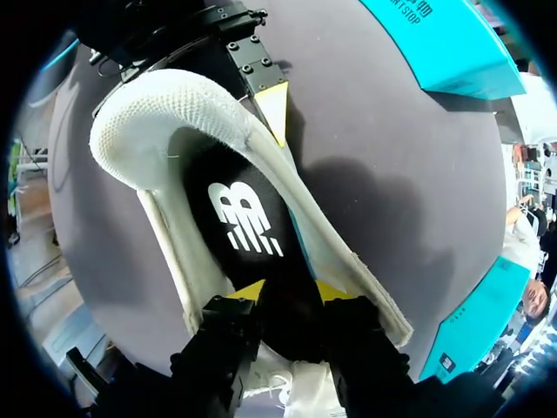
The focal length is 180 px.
### Which of the spot at pixel (427, 173) and the spot at pixel (135, 216) is at the greater distance from the camera?
A. the spot at pixel (135, 216)
B. the spot at pixel (427, 173)
B. the spot at pixel (427, 173)

### Please report the distance between the lens and the spot at pixel (330, 180).
A. 15 cm
B. 29 cm
A. 15 cm

### Along the viewing direction, how far away is the spot at pixel (332, 216)?
A. 65 cm
B. 16 cm
C. 32 cm
D. 130 cm
B. 16 cm

### How far is the spot at pixel (330, 180) from the spot at pixel (332, 216)?
A. 13 cm
B. 27 cm
C. 6 cm
D. 3 cm
D. 3 cm

### In this photo, does the spot at pixel (365, 148) lie less than 8 cm from the point the shot was taken from?
A. No
B. Yes
A. No

### Could you estimate how far the spot at pixel (154, 315) is from the camera?
A. 8 cm
B. 16 cm
C. 33 cm
B. 16 cm

